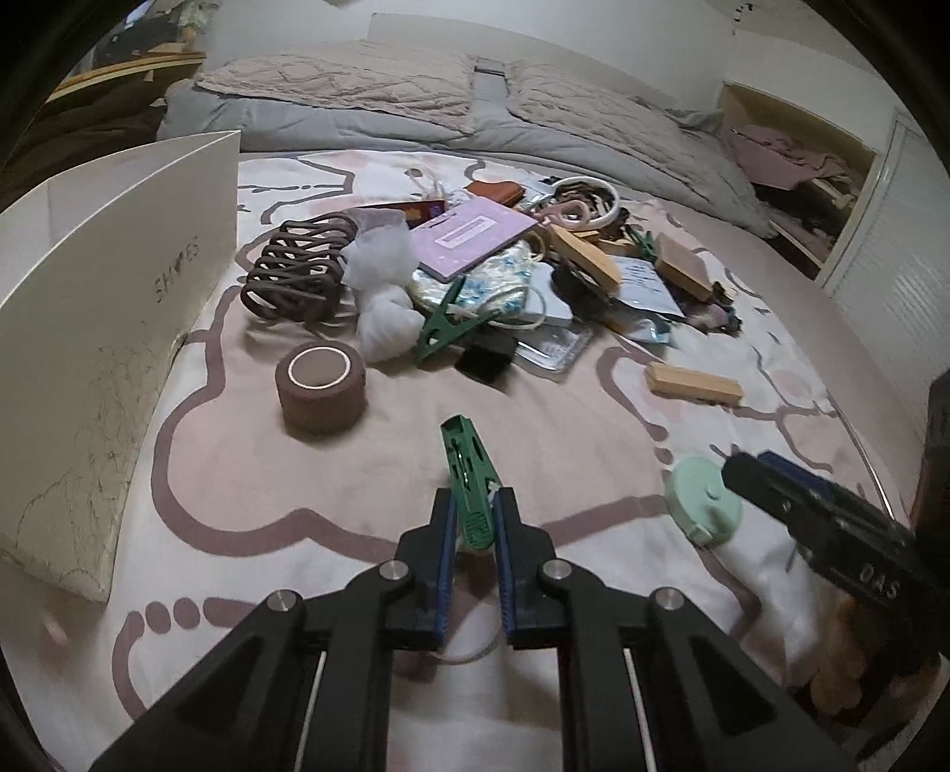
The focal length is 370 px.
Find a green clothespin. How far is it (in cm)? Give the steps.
Position in the image: (476, 481)
Edge pixels: (452, 485), (498, 477)
Size in pixels = √((498 − 452)² + (485 − 477)²) = 47 px
Physical size ≈ 1.7 cm
Distance from the camera = focal length × physical size ÷ size in pixels = 370 × 1.7 ÷ 47 = 13.4 cm
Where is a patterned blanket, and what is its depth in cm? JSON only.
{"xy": [238, 510], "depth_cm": 12.3}
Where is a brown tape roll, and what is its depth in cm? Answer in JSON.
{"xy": [321, 379], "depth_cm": 15.3}
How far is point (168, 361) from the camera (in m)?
0.16
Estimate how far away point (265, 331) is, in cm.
18.6
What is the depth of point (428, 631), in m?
0.06
